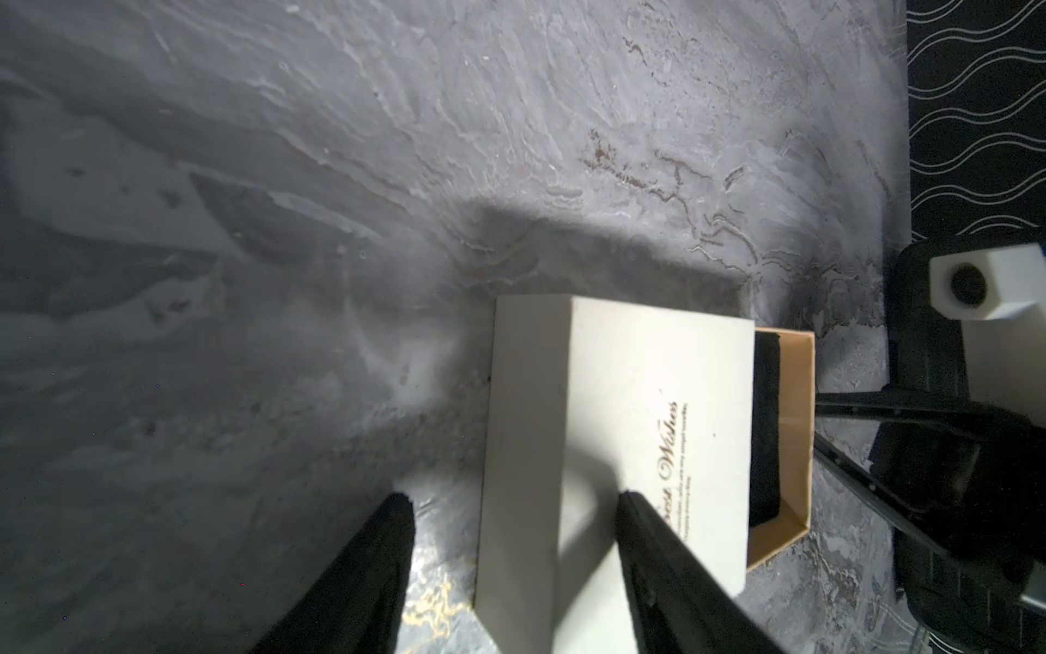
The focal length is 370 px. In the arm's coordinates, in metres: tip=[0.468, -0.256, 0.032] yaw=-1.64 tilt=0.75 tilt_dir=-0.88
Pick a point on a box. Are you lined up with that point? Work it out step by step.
Box: at (622, 385)
Going straight down, the gripper lands at: (515, 516)
Error right in the image: about 0.024 m
Error up in the image: about 0.032 m
Image right, in the arm's axes = (cos(yaw), sin(yaw)) = (cos(-1.64), sin(-1.64)) = (-0.069, -0.998)
Image up, in the arm's axes = (-sin(yaw), cos(yaw)) = (0.998, -0.069)
Move = error right * image right + error up * image up = 0.024 * (-0.069, -0.998) + 0.032 * (0.998, -0.069) = (0.030, -0.026) m
Goal = tip + move = (0.468, -0.256) + (0.030, -0.026) = (0.498, -0.282) m
Length of the move = sqrt(0.030^2 + (-0.026)^2) = 0.040 m
Lined up (within 0.02 m)? 0.040 >= 0.02, so no
